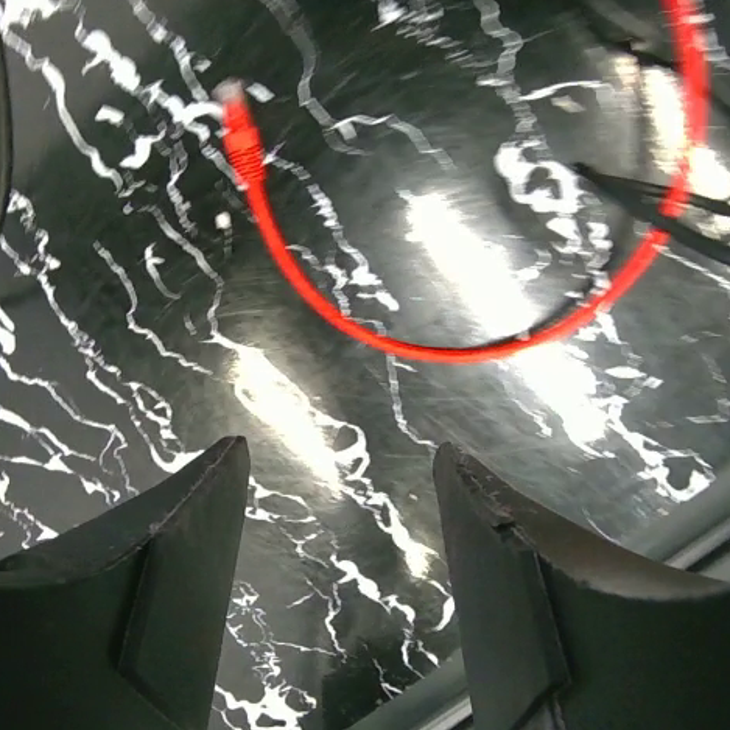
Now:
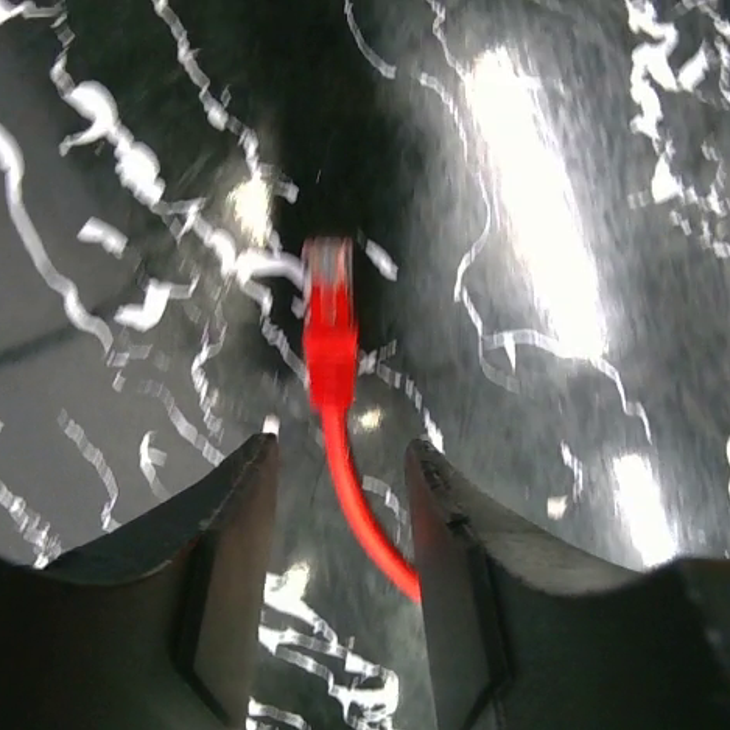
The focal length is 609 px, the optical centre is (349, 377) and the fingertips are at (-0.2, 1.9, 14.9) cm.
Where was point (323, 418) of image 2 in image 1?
[249, 198]
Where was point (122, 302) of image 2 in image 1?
[124, 154]
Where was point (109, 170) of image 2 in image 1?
[108, 77]
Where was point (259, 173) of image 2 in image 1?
[187, 58]
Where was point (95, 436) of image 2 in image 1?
[117, 254]
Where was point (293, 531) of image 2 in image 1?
[251, 297]
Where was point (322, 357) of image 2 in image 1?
[237, 150]
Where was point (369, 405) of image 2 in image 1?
[278, 187]
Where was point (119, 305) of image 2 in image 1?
[122, 156]
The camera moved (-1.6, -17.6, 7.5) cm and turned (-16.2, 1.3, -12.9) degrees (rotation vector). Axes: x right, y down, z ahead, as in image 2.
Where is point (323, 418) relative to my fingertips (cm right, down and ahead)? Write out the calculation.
Match in image 1: (249, 198)
Lens distortion: small
With the camera's turn undone = (249, 198) rotated by (16.2, -1.3, 12.9) degrees = (289, -35)
Shift in y = -35 - 418 = -453 px
Pixels from centre = -35 - 377 = -412 px
Depth = (focal length * move down - pixels from centre * move ahead) / shift = (609 * (-17.6) - (-412) * 7.5) / (-453) = (-10718.4 - (-3090)) / (-453) = -7628.4 / (-453) = 16.8 cm
Right of the camera = (x - centre x) * depth / focal length = (323 - 349) * 16.8 / 609 = -0.7 cm
Down from the camera = (y - centre y) * depth / focal length = (418 - 377) * 16.8 / 609 = 1.1 cm
From the fingertips = (right, down, depth) - fingertips = (-0.7, 1.1, 16.8) - (-0.2, 1.9, 14.9) = (-0.5, -0.8, 1.9) cm
If I closed now, would that point be between the fingertips? no
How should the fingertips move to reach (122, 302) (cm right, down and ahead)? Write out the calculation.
Match in image 1: (124, 154)
Lens distortion: small
With the camera's turn undone = (124, 154) rotated by (16.2, -1.3, 12.9) degrees = (154, -132)
Shift in y = -132 - 302 = -434 px
Pixels from centre = -132 - 377 = -509 px
Depth = (focal length * move down - pixels from centre * move ahead) / shift = (609 * (-17.6) - (-509) * 7.5) / (-434) = (-10718.4 - (-3817.5)) / (-434) = -6900.9 / (-434) = 15.9 cm
Right of the camera = (x - centre x) * depth / focal length = (122 - 349) * 15.9 / 609 = -5.9 cm
Down from the camera = (y - centre y) * depth / focal length = (302 - 377) * 15.9 / 609 = -2.0 cm
From the fingertips = (right, down, depth) - fingertips = (-5.9, -2.0, 15.9) - (-0.2, 1.9, 14.9) = (-5.7, -3.9, 1.0) cm
If I closed now, would that point be between the fingertips? no
